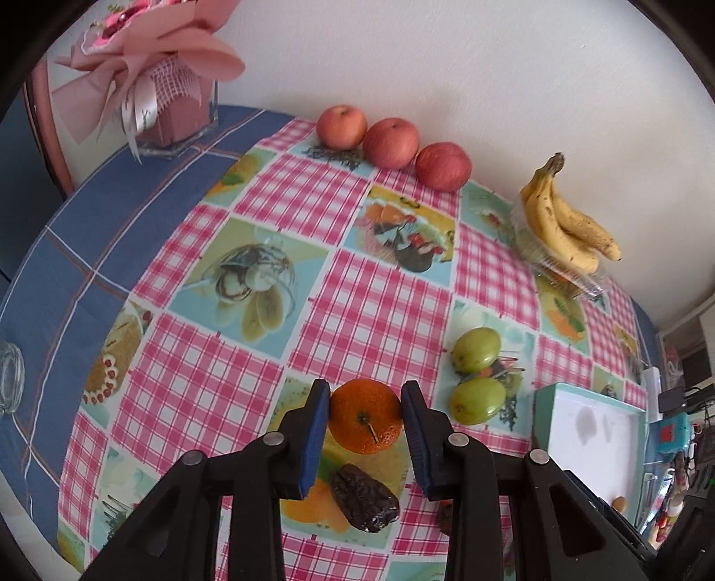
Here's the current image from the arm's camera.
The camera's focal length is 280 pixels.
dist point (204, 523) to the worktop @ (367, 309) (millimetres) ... 207
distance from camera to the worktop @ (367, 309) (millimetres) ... 240
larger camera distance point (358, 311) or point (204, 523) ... point (358, 311)
